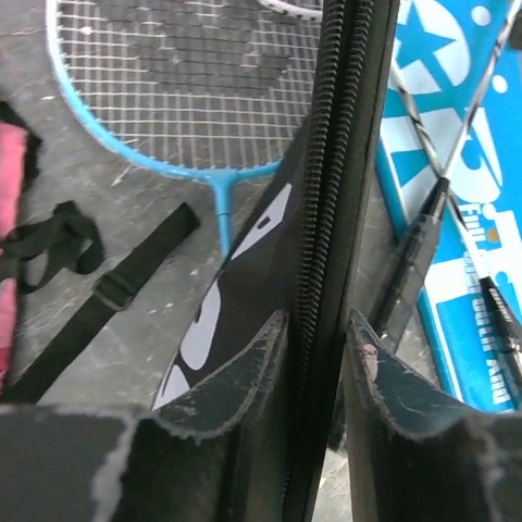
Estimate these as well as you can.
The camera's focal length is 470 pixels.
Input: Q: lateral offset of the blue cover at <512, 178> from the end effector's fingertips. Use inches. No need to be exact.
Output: About 6 inches to the right, I think.
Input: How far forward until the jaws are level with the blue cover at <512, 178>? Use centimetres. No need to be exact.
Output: 22 centimetres forward.
